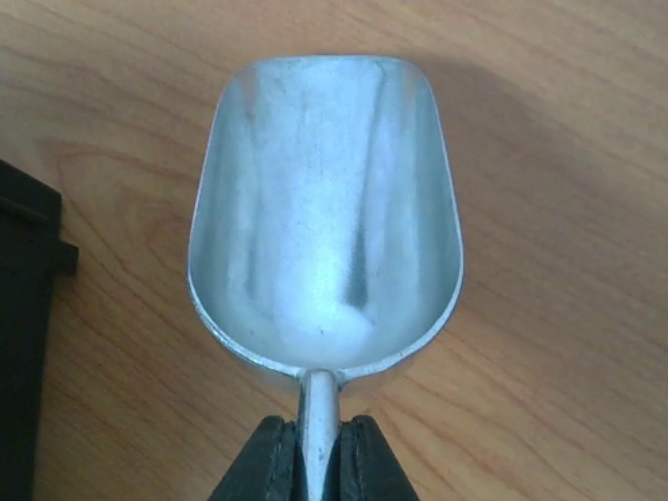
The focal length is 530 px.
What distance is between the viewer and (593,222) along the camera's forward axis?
0.161 metres

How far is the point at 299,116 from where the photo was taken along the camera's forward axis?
0.134 m

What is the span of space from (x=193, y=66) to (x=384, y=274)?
11.6 centimetres

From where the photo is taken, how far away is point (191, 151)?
0.589 feet

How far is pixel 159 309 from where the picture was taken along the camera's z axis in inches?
6.62

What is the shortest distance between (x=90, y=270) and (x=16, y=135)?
62 mm

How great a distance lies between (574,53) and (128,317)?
168mm

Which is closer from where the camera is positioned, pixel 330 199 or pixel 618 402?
pixel 330 199

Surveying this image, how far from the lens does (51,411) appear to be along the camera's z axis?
164mm

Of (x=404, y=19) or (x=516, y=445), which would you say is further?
(x=404, y=19)

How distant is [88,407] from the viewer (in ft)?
0.536

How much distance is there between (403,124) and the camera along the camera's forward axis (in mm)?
133

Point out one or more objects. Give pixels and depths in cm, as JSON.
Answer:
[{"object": "empty scoop", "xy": [327, 247], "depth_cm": 12.1}]

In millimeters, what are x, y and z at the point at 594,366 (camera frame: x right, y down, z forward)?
(74, 33, 152)

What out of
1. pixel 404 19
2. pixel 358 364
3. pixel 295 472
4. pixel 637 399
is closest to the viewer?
pixel 295 472

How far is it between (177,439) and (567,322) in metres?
0.122

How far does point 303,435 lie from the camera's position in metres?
0.084

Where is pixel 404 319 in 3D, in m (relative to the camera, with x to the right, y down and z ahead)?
(0.015, 0.015, 0.114)
